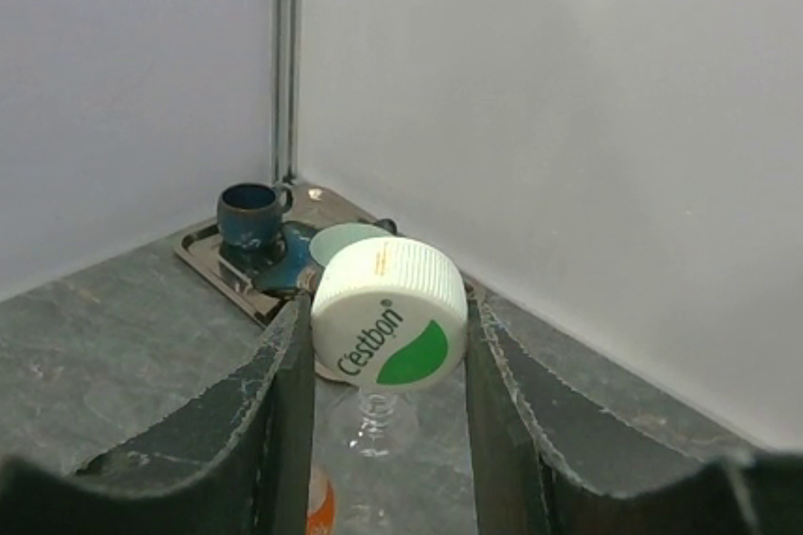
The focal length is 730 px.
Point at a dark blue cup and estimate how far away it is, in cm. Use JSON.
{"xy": [249, 210], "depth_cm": 91.7}
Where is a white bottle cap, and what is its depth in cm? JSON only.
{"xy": [392, 309], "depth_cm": 13.1}
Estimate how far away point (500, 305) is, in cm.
90.8
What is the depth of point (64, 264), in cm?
89.4
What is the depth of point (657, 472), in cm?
6.8
